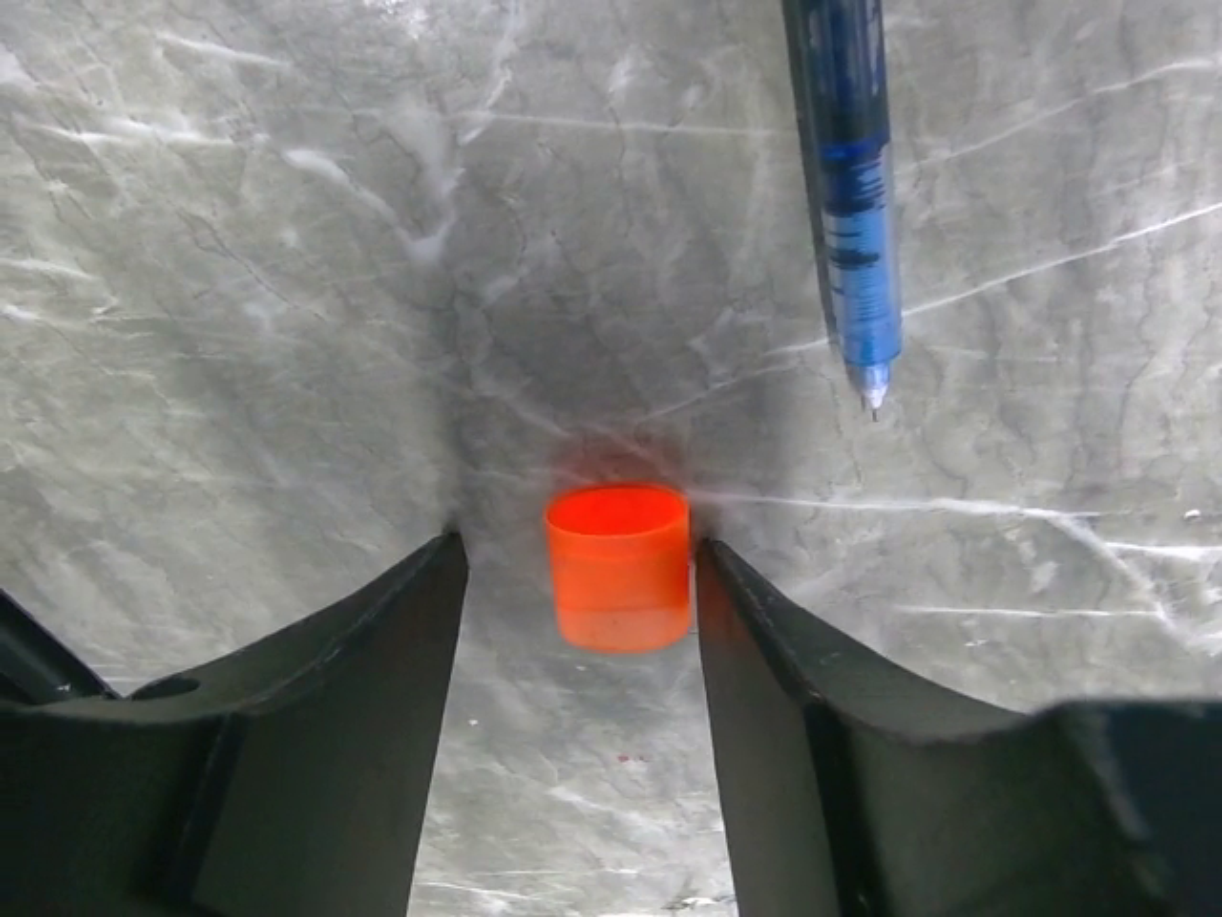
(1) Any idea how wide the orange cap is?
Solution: 0.025 m
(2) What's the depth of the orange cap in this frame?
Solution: 0.129 m
